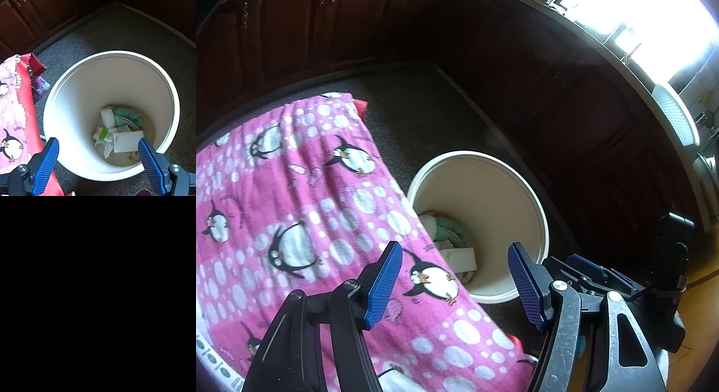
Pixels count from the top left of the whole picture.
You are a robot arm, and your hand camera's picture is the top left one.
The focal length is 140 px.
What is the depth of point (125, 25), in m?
1.008
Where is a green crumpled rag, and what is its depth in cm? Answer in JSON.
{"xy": [126, 117], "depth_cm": 45.9}
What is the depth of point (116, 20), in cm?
107.3
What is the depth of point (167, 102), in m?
0.247
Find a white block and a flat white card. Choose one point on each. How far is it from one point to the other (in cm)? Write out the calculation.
White block: pixel (107, 117), depth ~ 46.6 cm
Flat white card: pixel (127, 141), depth ~ 39.1 cm
Offset across the image ~ 8.5 cm
Depth offset = 46.6 - 39.1 = 7.5 cm
Total distance = sqrt(offset across the image**2 + depth offset**2) = sqrt(8.5**2 + 7.5**2) = 11.3 cm
